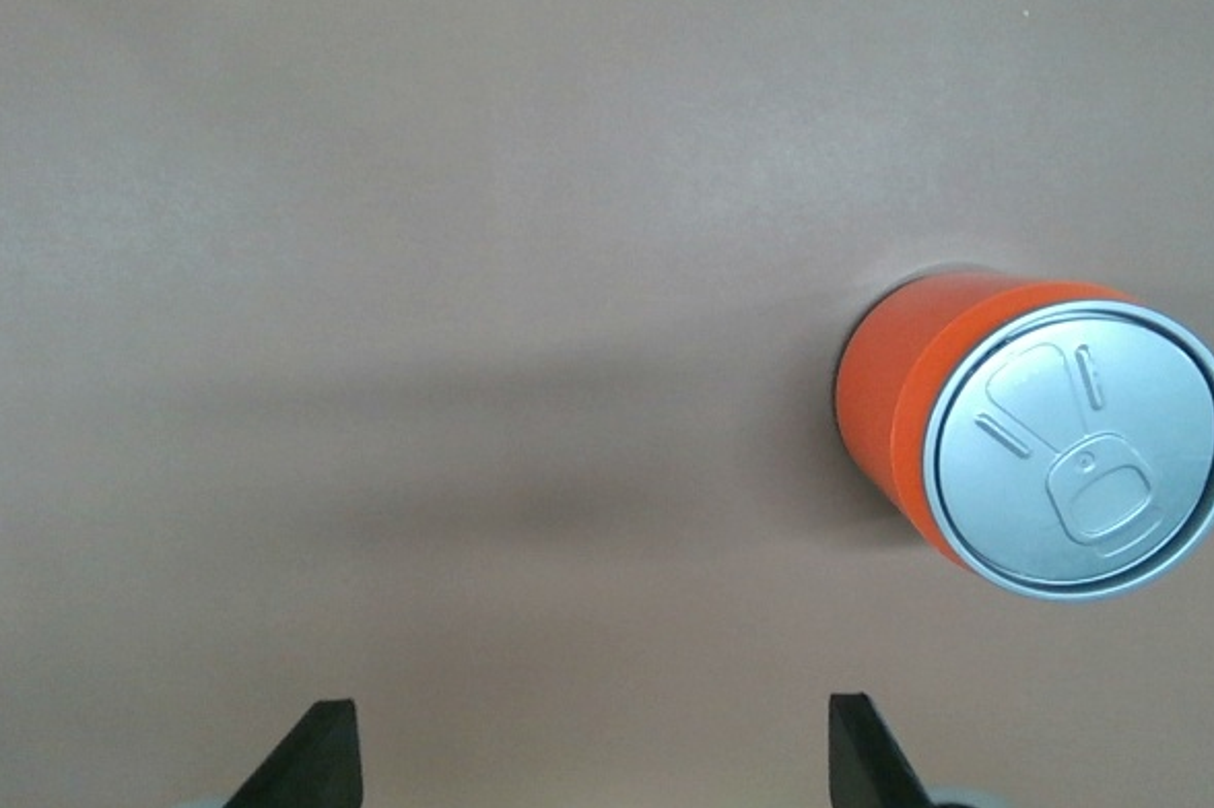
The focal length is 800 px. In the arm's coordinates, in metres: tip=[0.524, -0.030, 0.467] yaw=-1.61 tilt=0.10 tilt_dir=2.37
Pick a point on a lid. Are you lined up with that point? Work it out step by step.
Lid: at (1081, 456)
Where the gripper would land: (669, 377)
Error right in the image ≈ 0.225 m
Error up in the image ≈ -0.015 m
Image right, in the arm's axes = (cos(yaw), sin(yaw)) = (cos(-1.61), sin(-1.61)) = (-0.039, -0.999)
Image up, in the arm's axes = (-sin(yaw), cos(yaw)) = (0.999, -0.039)
Move = error right × image right + error up × image up = 0.225 × (-0.039, -0.999) + (-0.015) × (0.999, -0.039) = (-0.024, -0.224) m
New position = tip + move = (0.524, -0.030) + (-0.024, -0.224) = (0.500, -0.254) m
Length of the move = √((-0.024)² + (-0.224)²) = 0.225 m
Lined up (within 0.02 m)? 0.225 ≥ 0.02, so no
